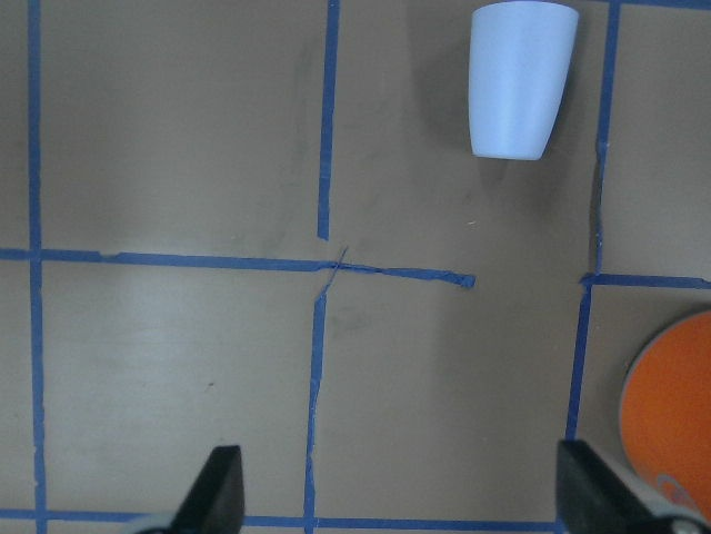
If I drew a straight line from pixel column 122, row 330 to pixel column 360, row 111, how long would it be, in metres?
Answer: The straight-line distance between pixel column 122, row 330 and pixel column 360, row 111 is 0.281 m.
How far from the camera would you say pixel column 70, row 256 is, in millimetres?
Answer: In this image, the depth of pixel column 70, row 256 is roughly 440 mm.
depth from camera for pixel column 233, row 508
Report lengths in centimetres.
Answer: The estimated depth of pixel column 233, row 508 from the camera is 13.4 cm.
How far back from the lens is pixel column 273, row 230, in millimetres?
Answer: In this image, the depth of pixel column 273, row 230 is roughly 445 mm.
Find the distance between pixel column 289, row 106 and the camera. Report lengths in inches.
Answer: From where the picture was taken, pixel column 289, row 106 is about 17.0 in away.
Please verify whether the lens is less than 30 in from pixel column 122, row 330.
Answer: Yes
